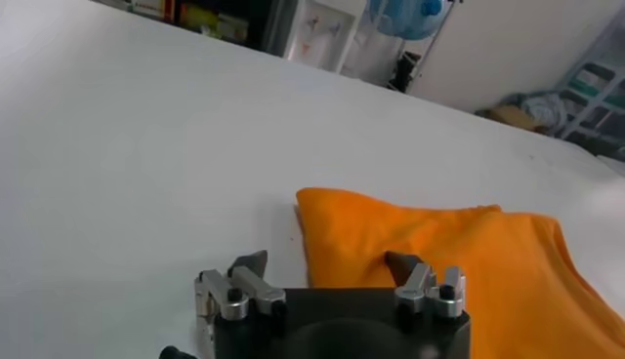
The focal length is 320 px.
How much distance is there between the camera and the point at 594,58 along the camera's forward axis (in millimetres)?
2243

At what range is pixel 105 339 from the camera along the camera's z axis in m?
0.158

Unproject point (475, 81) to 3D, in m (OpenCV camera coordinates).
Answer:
(1.109, -0.702, 2.214)

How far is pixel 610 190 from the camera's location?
25.33 inches

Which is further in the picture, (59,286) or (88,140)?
(88,140)

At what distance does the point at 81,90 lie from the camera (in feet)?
1.000

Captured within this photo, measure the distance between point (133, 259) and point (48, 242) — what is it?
4.7 centimetres

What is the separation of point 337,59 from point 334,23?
0.169m

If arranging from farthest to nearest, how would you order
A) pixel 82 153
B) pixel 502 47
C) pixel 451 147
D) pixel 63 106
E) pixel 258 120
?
pixel 502 47 → pixel 451 147 → pixel 258 120 → pixel 63 106 → pixel 82 153

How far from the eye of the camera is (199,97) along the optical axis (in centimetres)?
37.0

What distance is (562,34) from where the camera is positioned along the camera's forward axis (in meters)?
2.095

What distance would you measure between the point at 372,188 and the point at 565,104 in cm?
276.8

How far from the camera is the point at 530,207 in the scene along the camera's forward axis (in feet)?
1.486

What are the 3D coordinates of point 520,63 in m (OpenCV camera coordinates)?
(1.414, -0.816, 2.185)

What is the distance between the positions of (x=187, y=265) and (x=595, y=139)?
325.6cm

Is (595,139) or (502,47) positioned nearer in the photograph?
(502,47)

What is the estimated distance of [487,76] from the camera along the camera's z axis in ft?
7.228

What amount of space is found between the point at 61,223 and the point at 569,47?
113.91 inches

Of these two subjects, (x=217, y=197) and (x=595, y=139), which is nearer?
(x=217, y=197)

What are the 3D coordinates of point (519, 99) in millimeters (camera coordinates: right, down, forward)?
(1518, -623, 2370)

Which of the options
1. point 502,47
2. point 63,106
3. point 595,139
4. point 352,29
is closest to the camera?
point 63,106

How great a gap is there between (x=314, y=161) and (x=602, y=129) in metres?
3.070

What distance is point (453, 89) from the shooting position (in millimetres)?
2226
